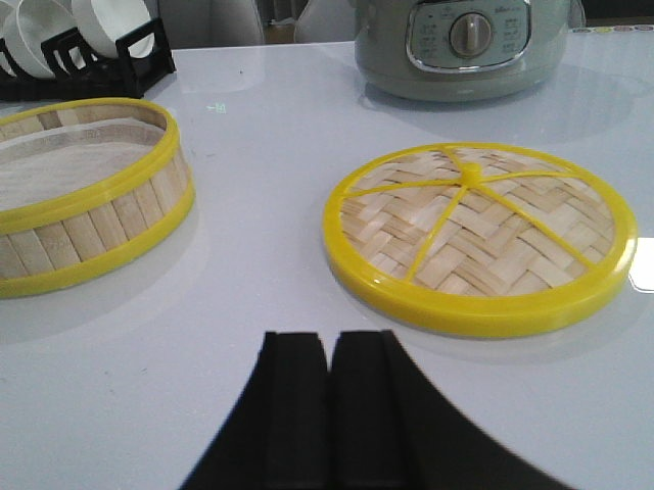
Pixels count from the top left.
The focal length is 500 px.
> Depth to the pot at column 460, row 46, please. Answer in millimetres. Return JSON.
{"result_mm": 498}
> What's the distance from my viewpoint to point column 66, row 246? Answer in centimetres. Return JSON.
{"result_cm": 36.0}
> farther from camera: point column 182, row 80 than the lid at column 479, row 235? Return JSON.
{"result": true}
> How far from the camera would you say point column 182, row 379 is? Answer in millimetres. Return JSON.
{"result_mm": 295}
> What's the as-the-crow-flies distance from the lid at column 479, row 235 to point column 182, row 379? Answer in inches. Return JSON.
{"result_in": 8.0}
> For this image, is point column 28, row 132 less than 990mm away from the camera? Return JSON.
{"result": true}
